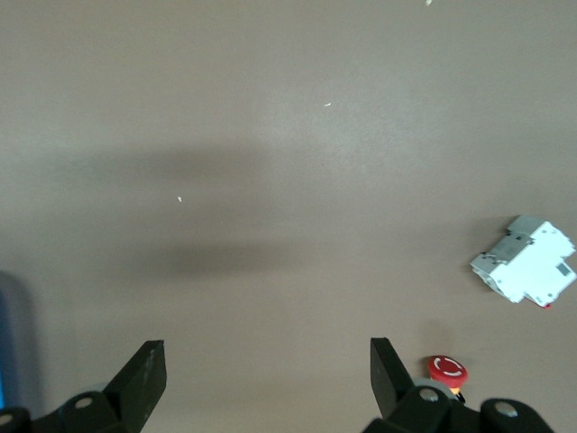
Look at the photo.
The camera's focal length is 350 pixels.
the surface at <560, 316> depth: 37.8 cm
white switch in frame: YES
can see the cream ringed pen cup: NO
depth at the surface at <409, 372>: 38.5 cm
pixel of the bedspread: No bedspread in this image
